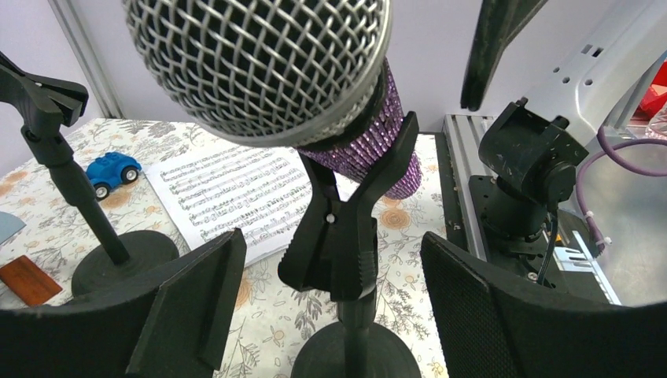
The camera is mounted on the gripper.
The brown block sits 40.4 centimeters from the gripper's fingertips.
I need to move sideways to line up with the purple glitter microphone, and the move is 1.1 centimeters left.
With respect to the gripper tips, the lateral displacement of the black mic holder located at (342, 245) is 0.5 centimeters right.
